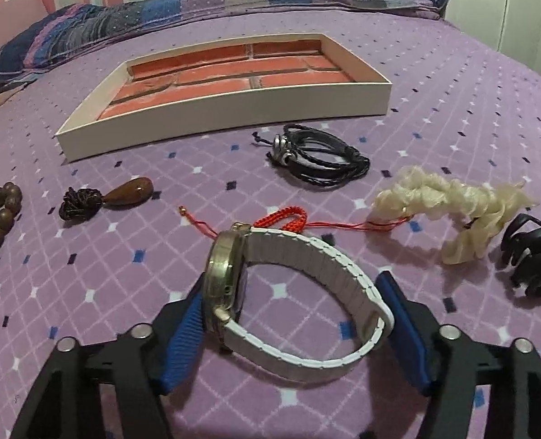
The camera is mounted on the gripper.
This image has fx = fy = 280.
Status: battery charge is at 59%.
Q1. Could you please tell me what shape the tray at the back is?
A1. Rectangular

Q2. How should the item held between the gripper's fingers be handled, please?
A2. Hold it gently by the band and avoid squeezing too hard or scratching its metal part.

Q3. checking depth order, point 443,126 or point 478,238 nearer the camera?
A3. Weighing point 443,126 against point 478,238 for camera distance, the nearer is point 478,238.

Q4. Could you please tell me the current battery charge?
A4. 59%

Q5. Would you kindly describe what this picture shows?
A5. A gripper holds a looped white band with a gold-toned metal part over a purple patterned cloth, with cords, beads and a shallow tray nearby.

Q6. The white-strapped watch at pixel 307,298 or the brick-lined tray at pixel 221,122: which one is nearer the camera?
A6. Measured from the camera, the closer of the white-strapped watch at pixel 307,298 and the brick-lined tray at pixel 221,122 is the white-strapped watch.

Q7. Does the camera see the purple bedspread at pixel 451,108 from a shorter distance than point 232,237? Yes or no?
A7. no

